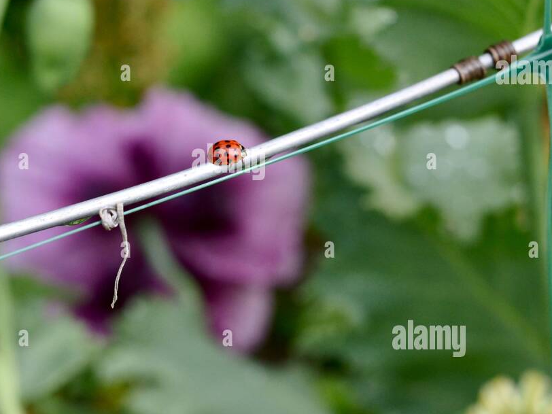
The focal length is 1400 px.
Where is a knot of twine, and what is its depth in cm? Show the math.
Location: (111, 224)
Opposite edges: (114, 306), (115, 206)
Size in pixels = √((115 - 114)² + (306 - 206)²) = 100 px
Real size ≈ 2.0 cm
Depth = focal length · real size / size in pixels = 1400 · 2.0 / 100 = 28.0 cm
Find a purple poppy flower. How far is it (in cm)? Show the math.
Location: (192, 224)
Opposite edges: (1, 155), (301, 256)
Size in pixels = √((301 - 1)² + (256 - 155)²) = 317 px
Real size ≈ 10.4 cm
Depth = focal length · real size / size in pixels = 1400 · 10.4 / 317 = 45.9 cm
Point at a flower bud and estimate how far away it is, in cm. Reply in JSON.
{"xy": [59, 34], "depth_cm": 36.6}
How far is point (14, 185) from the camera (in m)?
0.449
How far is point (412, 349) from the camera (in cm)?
41.5
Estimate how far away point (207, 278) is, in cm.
47.4
